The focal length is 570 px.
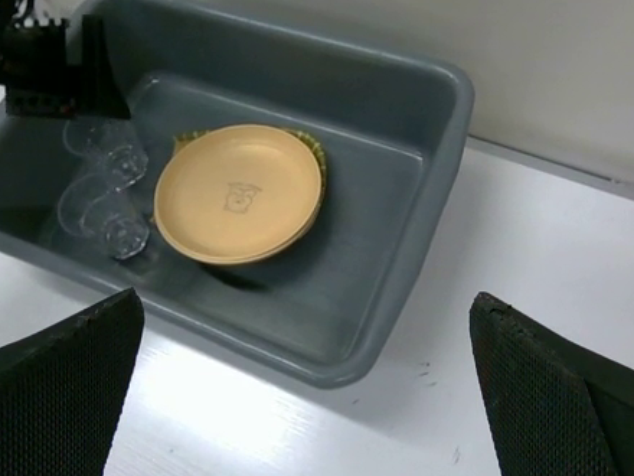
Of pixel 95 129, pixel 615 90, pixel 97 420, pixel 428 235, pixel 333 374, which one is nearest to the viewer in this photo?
pixel 97 420

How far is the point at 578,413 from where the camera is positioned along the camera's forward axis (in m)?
0.08

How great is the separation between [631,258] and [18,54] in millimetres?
676

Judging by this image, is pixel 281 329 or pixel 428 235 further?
pixel 281 329

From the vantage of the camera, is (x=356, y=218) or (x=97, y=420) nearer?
(x=97, y=420)

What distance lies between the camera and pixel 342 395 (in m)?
0.63

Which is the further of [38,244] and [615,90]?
[38,244]

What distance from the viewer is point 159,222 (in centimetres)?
66.7

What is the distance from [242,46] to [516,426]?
670mm

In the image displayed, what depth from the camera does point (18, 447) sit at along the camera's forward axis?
9.1 cm

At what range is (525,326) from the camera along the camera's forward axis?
113mm

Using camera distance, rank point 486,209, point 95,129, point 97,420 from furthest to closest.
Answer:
point 95,129, point 486,209, point 97,420

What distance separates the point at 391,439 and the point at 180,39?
56.0cm

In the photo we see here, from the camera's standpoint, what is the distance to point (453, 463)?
1.922 feet

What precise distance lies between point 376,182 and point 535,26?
258 millimetres

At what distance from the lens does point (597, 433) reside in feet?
0.26

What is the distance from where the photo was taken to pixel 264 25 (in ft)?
2.17

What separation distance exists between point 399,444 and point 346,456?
0.06 metres

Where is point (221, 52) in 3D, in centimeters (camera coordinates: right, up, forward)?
(-12.5, 24.1, 73.2)

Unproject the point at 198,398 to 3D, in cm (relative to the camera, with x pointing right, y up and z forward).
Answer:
(-13.5, -18.2, 64.4)

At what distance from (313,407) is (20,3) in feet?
1.60

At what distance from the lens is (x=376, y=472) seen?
0.59 metres

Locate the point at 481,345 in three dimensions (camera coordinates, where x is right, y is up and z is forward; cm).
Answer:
(4.0, -2.6, 13.6)
